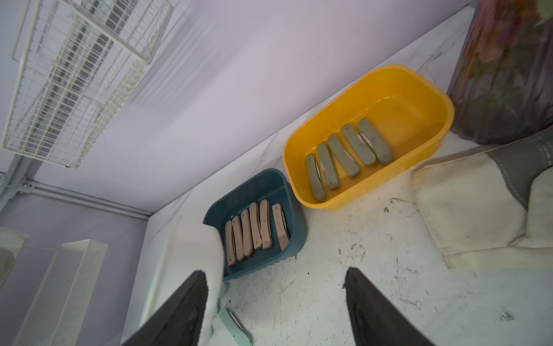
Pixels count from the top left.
### Moving the striped work glove located at (479, 203) so it sits at the blue box located at (263, 174): farther from the camera, or closer to the camera?
Farther.

### To get to the yellow box located at (373, 75), what vertical direction in the photo does the striped work glove located at (479, 203) need to move in?
Up.

### I'm trying to figure out the layout here. Is the blue box located at (263, 174) on the left or the right of the yellow box located at (373, 75) in the photo?
Left.

### If the robot picked up the striped work glove located at (479, 203), which horizontal direction would it need to carry it to reach the yellow box located at (373, 75)?
Left.

